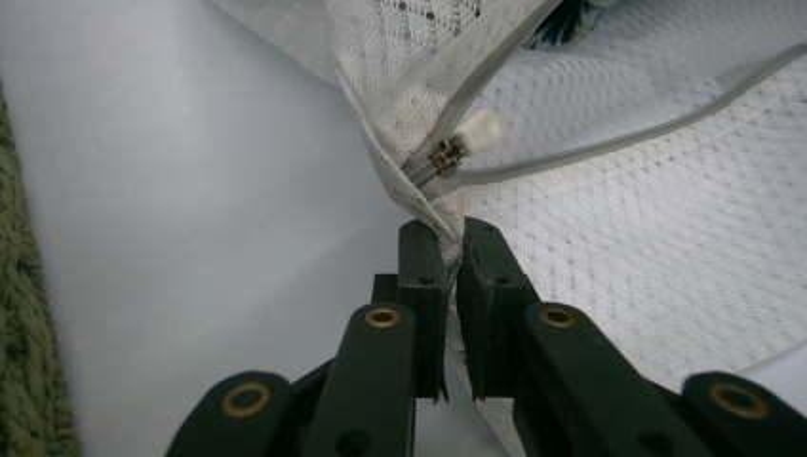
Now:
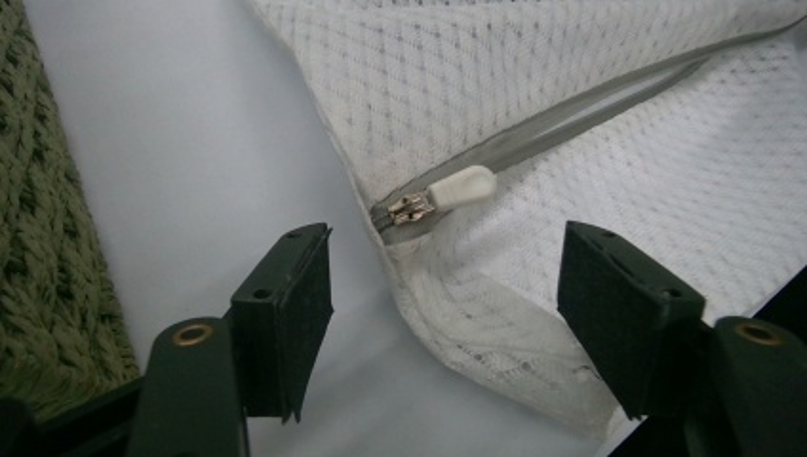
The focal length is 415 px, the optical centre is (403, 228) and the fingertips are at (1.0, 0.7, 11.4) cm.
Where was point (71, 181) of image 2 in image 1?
[26, 269]
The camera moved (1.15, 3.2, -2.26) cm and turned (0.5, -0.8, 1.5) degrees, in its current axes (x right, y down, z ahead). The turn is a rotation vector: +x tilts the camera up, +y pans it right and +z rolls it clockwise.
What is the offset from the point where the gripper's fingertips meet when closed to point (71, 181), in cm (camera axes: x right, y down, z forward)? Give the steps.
Same point in image 1: (26, 269)
Lens distortion: small
With the camera's turn undone = (26, 269) rotated by (-0.5, 0.8, -1.5) degrees = (37, 282)
Disparity in y = 282 - 181 = 101 px
Pixels from centre = 282 - 228 = 54 px
Depth = (focal length * move down - pixels from centre * move ahead) / disparity = (415 * 3.2 - 54 * (-2.26)) / 101 = (1328 - (-122.04)) / 101 = 1450.04 / 101 = 14.4 cm
Right of the camera ~ -11.7 cm
Down from the camera ~ -1.7 cm
From the fingertips = (right, down, depth) - fingertips = (-11.7, -1.7, 14.4) - (1.0, 0.7, 11.4) = (-12.7, -2.4, 3.0) cm
Between the fingers? no
